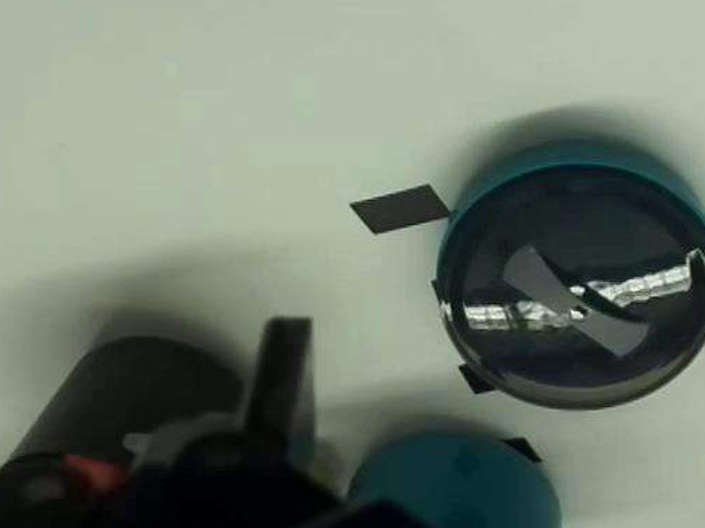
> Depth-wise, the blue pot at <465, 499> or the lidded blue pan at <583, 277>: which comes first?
The lidded blue pan.
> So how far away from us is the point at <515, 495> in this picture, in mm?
482 millimetres.
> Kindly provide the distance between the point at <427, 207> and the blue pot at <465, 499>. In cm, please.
13.6 centimetres.
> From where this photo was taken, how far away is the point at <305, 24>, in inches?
15.7 inches.
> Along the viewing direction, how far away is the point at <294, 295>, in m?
0.478 metres.
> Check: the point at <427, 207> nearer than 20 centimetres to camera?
No.
